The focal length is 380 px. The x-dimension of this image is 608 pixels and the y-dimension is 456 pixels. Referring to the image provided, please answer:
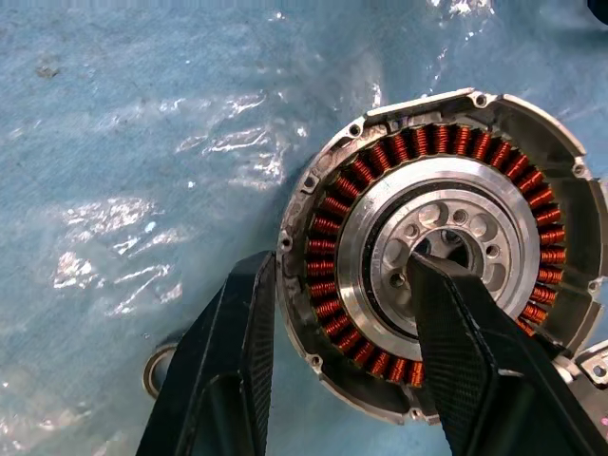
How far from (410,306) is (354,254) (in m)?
0.022

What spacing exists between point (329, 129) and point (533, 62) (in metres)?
0.090

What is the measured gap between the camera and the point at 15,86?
105 millimetres

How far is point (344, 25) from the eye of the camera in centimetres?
12.7

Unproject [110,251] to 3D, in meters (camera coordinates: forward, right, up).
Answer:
(0.115, -0.059, -0.006)

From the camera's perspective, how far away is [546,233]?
10.8 centimetres

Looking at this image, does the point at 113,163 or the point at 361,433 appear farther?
the point at 361,433

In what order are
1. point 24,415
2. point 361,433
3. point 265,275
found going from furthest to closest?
point 361,433, point 24,415, point 265,275

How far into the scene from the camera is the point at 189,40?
11.6cm

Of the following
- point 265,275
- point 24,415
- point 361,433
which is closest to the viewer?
point 265,275

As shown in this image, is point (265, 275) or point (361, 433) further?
point (361, 433)

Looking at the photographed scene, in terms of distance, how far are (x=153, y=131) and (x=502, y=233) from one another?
0.352 ft

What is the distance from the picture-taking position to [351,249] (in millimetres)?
103

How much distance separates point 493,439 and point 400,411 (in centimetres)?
4.4

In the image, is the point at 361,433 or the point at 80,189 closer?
the point at 80,189

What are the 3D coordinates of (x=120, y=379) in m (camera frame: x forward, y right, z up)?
(0.118, -0.057, -0.048)

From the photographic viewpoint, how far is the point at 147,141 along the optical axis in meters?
0.115

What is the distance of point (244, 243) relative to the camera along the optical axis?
0.124 m

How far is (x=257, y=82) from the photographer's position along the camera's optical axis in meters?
0.122

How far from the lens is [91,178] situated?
11.2 centimetres

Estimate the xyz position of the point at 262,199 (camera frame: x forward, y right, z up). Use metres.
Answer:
(0.124, -0.012, 0.010)

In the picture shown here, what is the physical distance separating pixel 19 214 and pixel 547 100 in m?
0.191
